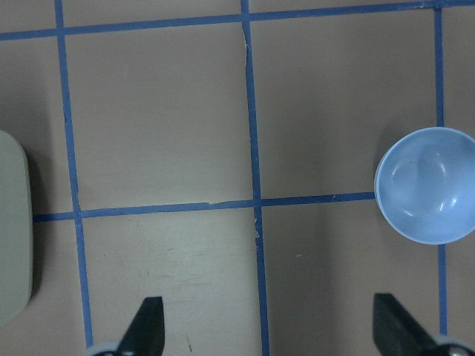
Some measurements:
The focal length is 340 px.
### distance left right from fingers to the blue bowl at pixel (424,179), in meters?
0.225 meters to the right

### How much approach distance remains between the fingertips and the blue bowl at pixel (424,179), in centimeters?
29.2 centimeters

